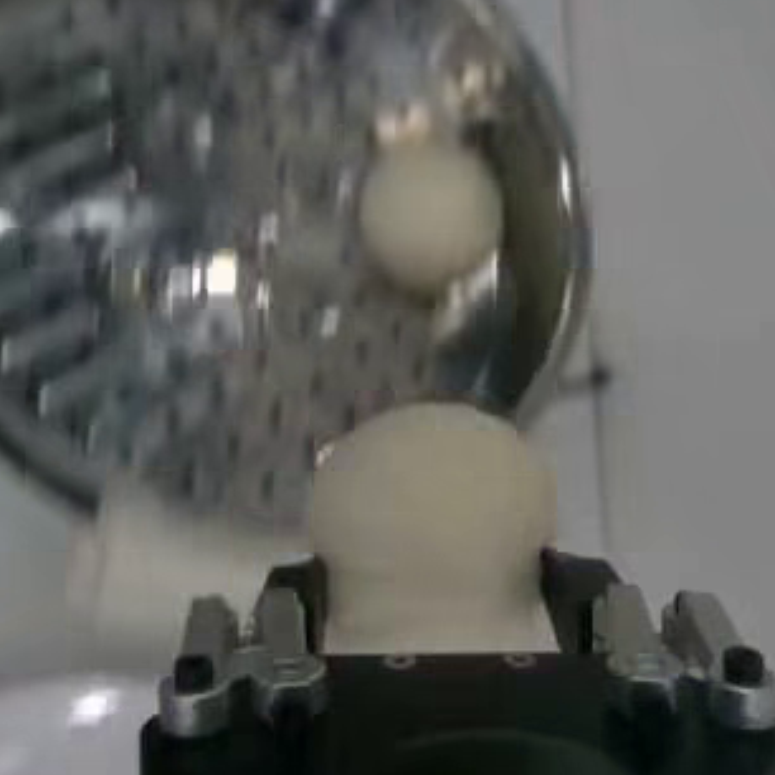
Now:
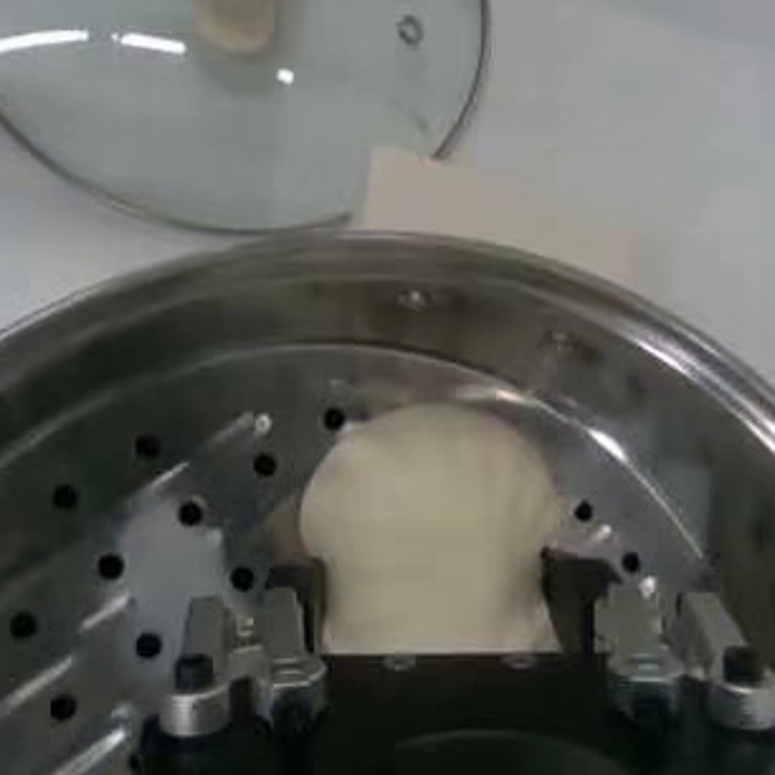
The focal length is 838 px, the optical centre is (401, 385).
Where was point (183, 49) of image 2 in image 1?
out of view
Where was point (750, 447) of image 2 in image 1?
[453, 0]
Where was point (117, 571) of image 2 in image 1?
[97, 65]
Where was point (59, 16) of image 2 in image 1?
out of view
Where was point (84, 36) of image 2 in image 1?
out of view
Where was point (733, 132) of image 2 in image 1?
out of view
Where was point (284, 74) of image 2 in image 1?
out of view
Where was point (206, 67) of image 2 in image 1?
out of view
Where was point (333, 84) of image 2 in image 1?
out of view
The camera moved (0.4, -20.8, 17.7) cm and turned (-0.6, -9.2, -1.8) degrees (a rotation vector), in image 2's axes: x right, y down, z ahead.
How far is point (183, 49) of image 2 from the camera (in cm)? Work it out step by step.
Same point in image 1: out of view, so can't triangulate
Estimated depth ≈ 42.3 cm
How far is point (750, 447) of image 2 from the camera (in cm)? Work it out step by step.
Same point in image 1: (453, 0)
Lens distortion: small
Without the rotation = (453, 0) rotated by (0.6, 9.2, 1.8) degrees = (604, -16)
Shift in y = -16 - 447 = -463 px
Pixels from centre = -16 - 385 = -401 px
Depth = (focal length × move down - pixels from centre × move ahead) / shift = (838 × (-20.8) - (-401) × 17.7) / (-463) = (-17430.4 - (-7097.7)) / (-463) = -10332.7 / (-463) = 22.3 cm
